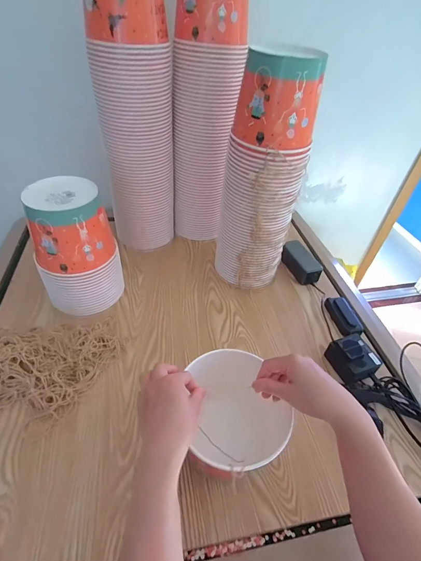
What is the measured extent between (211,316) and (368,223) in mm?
1016

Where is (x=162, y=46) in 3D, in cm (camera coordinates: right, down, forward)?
(-9.4, -45.1, 57.9)

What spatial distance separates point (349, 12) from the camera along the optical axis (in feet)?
3.793

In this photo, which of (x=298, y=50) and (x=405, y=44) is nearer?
(x=298, y=50)

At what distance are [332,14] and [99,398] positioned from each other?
62.48 inches

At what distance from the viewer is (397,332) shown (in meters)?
1.838

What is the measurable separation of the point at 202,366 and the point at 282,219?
36.1cm

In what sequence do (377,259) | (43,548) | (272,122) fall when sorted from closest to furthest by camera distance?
(43,548) < (272,122) < (377,259)

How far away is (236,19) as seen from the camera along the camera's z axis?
0.587m

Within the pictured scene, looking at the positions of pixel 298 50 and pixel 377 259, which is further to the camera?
pixel 377 259

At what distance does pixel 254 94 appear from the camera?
49.9 centimetres

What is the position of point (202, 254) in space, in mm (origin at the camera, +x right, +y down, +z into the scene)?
(-21, -72, 843)

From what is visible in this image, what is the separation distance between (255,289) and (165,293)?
0.735 feet

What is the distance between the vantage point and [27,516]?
41.1 cm

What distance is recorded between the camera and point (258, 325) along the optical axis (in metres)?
0.675

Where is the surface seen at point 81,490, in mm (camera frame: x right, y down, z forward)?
(-188, 305, 437)

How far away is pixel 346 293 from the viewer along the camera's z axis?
0.777 m

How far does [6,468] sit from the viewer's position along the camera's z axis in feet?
1.468

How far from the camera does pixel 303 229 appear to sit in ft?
3.189

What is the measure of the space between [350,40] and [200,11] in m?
0.999

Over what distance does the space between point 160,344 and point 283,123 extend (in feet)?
1.541

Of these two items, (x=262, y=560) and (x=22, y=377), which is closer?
(x=22, y=377)

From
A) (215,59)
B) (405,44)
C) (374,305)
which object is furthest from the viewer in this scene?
(374,305)
